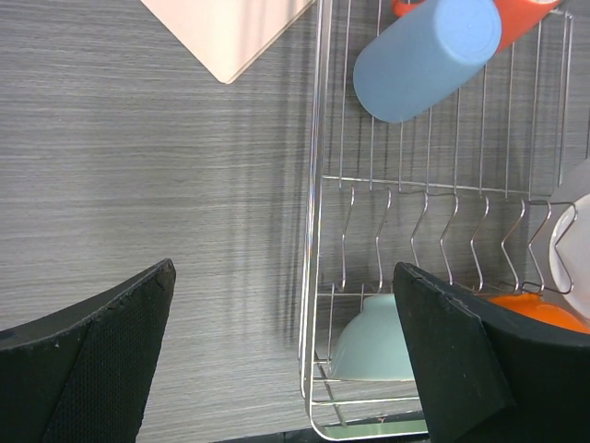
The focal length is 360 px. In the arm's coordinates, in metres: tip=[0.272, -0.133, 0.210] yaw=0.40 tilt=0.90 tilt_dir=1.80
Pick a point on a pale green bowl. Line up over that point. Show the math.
Pale green bowl: at (371, 351)
Where the gripper would land: (245, 244)
Offset right in the picture ≈ 0.081 m
Offset up in the picture ≈ -0.072 m
Picture right, in the arm's axes = (cos(yaw), sin(yaw)) = (cos(0.40), sin(0.40)) = (0.921, 0.389)
Picture up, in the arm's axes = (-sin(yaw), cos(yaw)) = (-0.389, 0.921)
Move = offset right * picture right + offset up * picture up = 0.081 * (0.921, 0.389) + (-0.072) * (-0.389, 0.921) = (0.103, -0.035) m
Goal = tip + move = (0.272, -0.133) + (0.103, -0.035) = (0.375, -0.168) m
Distance to move = sqrt(0.103^2 + (-0.035)^2) = 0.109 m
Already lined up (within 0.02 m)? 0.109 >= 0.02, so no
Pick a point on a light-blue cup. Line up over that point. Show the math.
Light-blue cup: at (437, 46)
Where the gripper would land: (245, 244)
Offset right in the picture ≈ 0.110 m
Offset up in the picture ≈ 0.134 m
Picture right, in the arm's axes = (cos(yaw), sin(yaw)) = (cos(0.40), sin(0.40)) = (0.921, 0.389)
Picture up, in the arm's axes = (-sin(yaw), cos(yaw)) = (-0.389, 0.921)
Move = offset right * picture right + offset up * picture up = 0.110 * (0.921, 0.389) + 0.134 * (-0.389, 0.921) = (0.049, 0.166) m
Goal = tip + move = (0.272, -0.133) + (0.049, 0.166) = (0.321, 0.033) m
Distance to move = sqrt(0.049^2 + 0.166^2) = 0.173 m
Already lined up (within 0.02 m)? 0.173 >= 0.02, so no
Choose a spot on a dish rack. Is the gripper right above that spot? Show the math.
Dish rack: at (443, 191)
Where the gripper would land: (245, 244)
Offset right in the picture ≈ 0.208 m
Offset up in the picture ≈ 0.054 m
Picture right, in the arm's axes = (cos(yaw), sin(yaw)) = (cos(0.40), sin(0.40)) = (0.921, 0.389)
Picture up, in the arm's axes = (-sin(yaw), cos(yaw)) = (-0.389, 0.921)
Move = offset right * picture right + offset up * picture up = 0.208 * (0.921, 0.389) + 0.054 * (-0.389, 0.921) = (0.171, 0.131) m
Goal = tip + move = (0.272, -0.133) + (0.171, 0.131) = (0.443, -0.002) m
Distance to move = sqrt(0.171^2 + 0.131^2) = 0.215 m
Lined up (within 0.02 m)? 0.215 >= 0.02, so no
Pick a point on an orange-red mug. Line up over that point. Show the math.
Orange-red mug: at (521, 14)
Where the gripper would land: (245, 244)
Offset right in the picture ≈ 0.185 m
Offset up in the picture ≈ 0.170 m
Picture right, in the arm's axes = (cos(yaw), sin(yaw)) = (cos(0.40), sin(0.40)) = (0.921, 0.389)
Picture up, in the arm's axes = (-sin(yaw), cos(yaw)) = (-0.389, 0.921)
Move = offset right * picture right + offset up * picture up = 0.185 * (0.921, 0.389) + 0.170 * (-0.389, 0.921) = (0.104, 0.229) m
Goal = tip + move = (0.272, -0.133) + (0.104, 0.229) = (0.376, 0.096) m
Distance to move = sqrt(0.104^2 + 0.229^2) = 0.252 m
Already lined up (within 0.02 m)? 0.252 >= 0.02, so no
